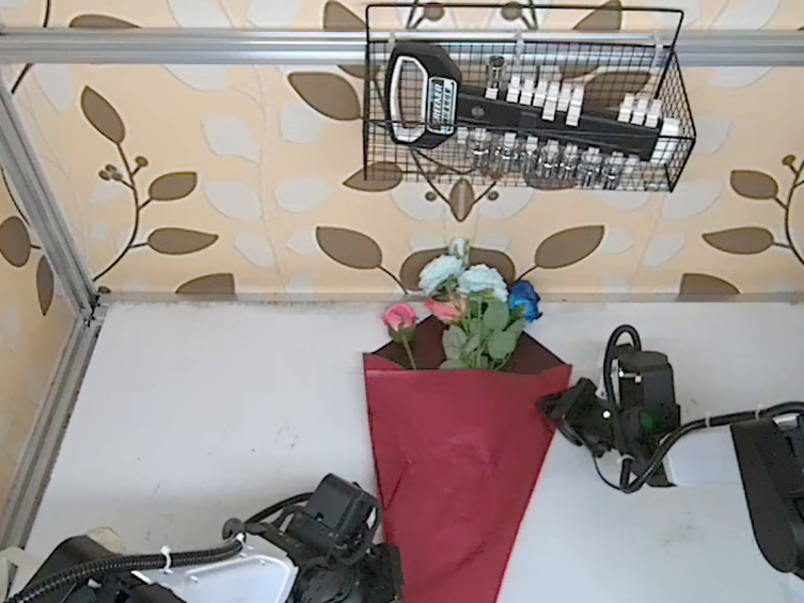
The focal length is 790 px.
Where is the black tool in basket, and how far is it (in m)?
(428, 101), 0.877 m
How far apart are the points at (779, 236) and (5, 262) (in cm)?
111.1
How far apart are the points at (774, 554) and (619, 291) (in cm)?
69.7
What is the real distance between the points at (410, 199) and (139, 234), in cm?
41.3
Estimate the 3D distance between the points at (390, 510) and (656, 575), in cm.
32.9
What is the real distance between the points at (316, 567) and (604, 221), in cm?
71.9
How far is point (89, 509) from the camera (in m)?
1.011
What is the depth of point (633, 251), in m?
1.200
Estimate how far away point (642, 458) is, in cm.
86.2
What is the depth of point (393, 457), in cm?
101.8
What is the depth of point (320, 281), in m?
1.237
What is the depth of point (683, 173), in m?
0.880
